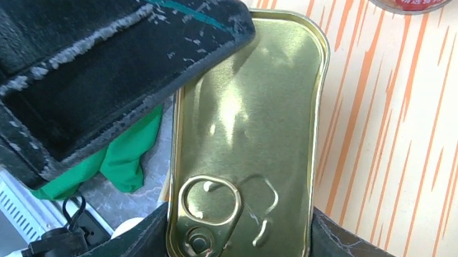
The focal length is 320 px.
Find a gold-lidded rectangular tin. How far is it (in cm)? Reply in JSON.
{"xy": [240, 208], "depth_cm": 11.8}
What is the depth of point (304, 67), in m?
0.119
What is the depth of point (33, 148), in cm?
8.1
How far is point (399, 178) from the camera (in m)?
0.164
